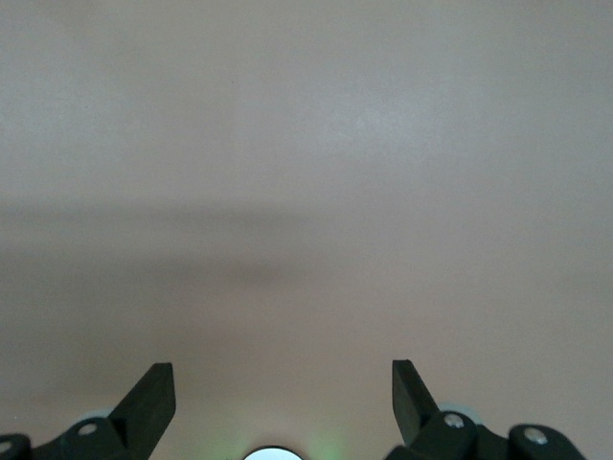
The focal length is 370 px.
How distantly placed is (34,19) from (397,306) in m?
0.76

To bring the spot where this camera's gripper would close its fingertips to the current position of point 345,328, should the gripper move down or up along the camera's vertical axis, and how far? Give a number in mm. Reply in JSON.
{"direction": "down", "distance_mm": 115}

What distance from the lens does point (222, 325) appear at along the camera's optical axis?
0.67 meters

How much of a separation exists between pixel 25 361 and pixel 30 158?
37.8 centimetres

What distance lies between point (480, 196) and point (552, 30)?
27.2cm

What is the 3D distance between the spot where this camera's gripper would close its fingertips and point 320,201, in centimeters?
47.8

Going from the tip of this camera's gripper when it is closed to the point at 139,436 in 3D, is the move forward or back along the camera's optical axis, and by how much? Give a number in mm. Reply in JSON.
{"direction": "back", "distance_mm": 41}

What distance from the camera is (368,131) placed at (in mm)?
602

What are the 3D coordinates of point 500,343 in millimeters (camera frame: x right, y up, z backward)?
(348, -204, -669)

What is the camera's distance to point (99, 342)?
0.68 meters

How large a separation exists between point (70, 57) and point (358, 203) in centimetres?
52.2

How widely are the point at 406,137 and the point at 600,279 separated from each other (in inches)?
16.62

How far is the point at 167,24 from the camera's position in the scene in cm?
57.6

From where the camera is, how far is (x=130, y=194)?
24.80 inches

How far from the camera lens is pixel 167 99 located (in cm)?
59.9

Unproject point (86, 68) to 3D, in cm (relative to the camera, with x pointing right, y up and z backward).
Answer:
(-35.8, 26.3, -59.2)

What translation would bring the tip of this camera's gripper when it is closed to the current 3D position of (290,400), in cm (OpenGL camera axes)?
(-2.4, -25.8, -53.3)

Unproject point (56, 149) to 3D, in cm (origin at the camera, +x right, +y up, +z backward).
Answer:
(-42.3, 13.7, -61.6)

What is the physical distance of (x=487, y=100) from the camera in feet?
1.93

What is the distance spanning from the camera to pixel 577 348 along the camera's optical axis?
2.187 feet

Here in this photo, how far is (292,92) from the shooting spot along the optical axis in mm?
593

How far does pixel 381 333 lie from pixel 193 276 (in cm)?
35.1
